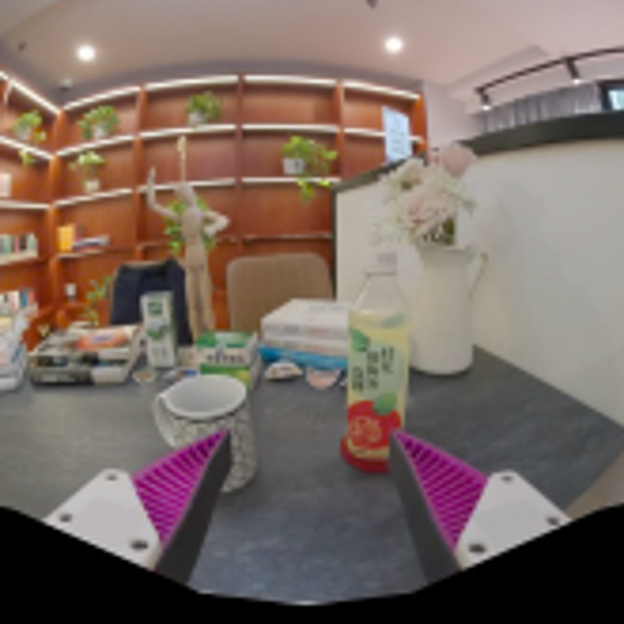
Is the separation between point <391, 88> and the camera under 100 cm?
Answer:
no
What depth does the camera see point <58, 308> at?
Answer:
around 220 cm
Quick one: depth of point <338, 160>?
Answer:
around 242 cm
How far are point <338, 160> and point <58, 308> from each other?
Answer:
around 266 cm
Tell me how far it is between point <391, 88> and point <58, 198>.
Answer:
around 302 cm
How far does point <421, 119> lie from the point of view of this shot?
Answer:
around 245 cm
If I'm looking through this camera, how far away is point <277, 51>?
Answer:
around 190 cm
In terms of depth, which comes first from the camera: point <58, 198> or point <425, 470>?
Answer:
point <425, 470>
